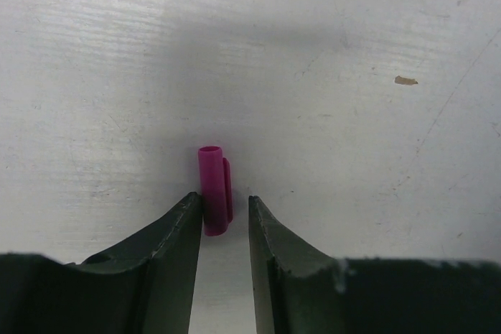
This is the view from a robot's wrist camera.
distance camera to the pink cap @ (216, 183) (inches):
5.6
